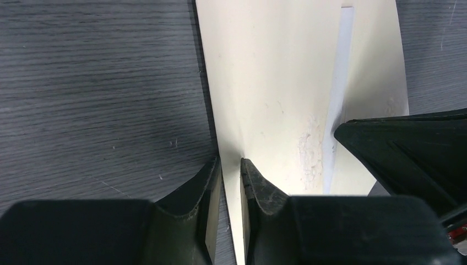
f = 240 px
Looking at this frame, should the TCP go left to align with the envelope at (270, 71)? no
Along the tool's pointing axis, how far past the tip is the envelope at (270, 71)? 0.037 metres.
